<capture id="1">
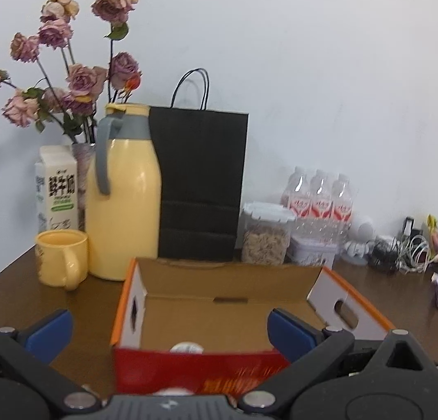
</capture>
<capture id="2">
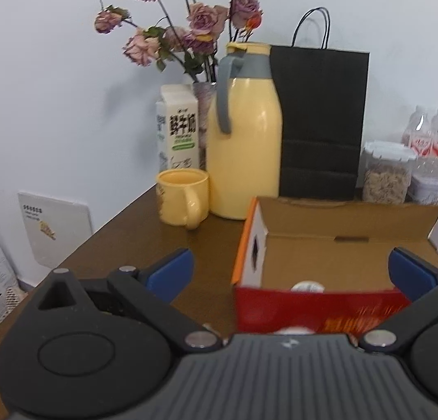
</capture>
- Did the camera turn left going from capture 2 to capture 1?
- No.
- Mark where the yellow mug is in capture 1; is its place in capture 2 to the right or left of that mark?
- Right.
